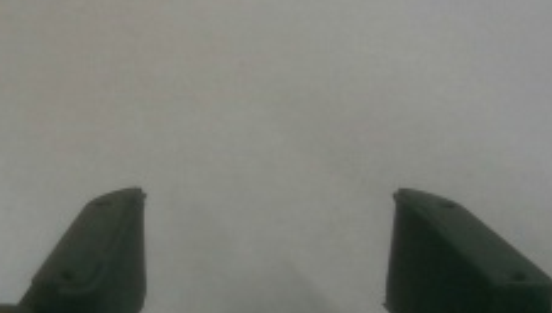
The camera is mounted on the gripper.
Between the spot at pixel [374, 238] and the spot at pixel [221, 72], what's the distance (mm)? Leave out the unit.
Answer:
76
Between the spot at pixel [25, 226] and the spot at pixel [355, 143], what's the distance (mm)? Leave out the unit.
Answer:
103
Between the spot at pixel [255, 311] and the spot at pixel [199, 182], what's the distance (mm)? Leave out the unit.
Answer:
43
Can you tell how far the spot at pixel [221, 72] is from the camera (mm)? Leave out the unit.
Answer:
183
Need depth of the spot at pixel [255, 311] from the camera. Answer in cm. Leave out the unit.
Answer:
14.0
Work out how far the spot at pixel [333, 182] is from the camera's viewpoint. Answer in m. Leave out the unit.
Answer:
0.165
